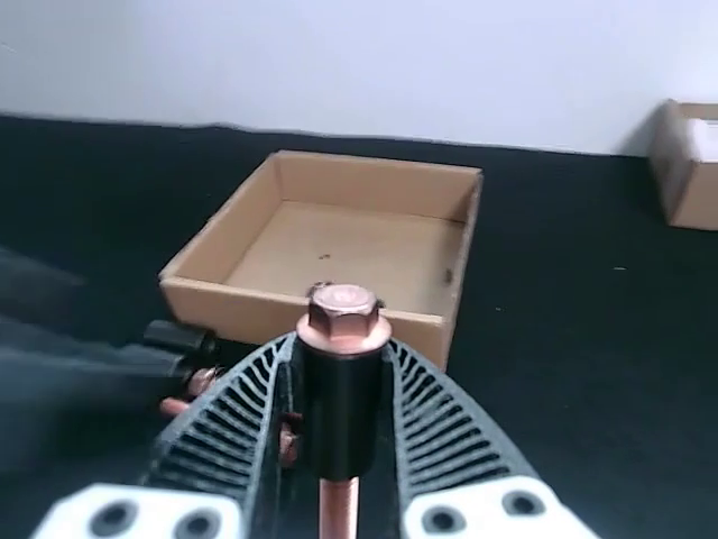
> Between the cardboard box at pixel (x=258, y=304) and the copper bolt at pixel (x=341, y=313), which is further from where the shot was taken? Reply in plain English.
Of the copper bolt at pixel (x=341, y=313) and the cardboard box at pixel (x=258, y=304), the one with the larger depth is the cardboard box.
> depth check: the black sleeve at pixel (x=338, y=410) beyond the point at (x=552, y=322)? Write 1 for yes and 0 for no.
0
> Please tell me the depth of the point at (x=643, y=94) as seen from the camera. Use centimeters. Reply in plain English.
The estimated depth of the point at (x=643, y=94) from the camera is 42.2 centimeters.
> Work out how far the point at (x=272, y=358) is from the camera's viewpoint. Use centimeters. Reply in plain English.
The distance between the lens and the point at (x=272, y=358) is 12.0 centimeters.
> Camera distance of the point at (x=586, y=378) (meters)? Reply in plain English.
The point at (x=586, y=378) has a depth from the camera of 0.266 meters.
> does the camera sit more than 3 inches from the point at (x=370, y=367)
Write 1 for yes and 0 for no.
1
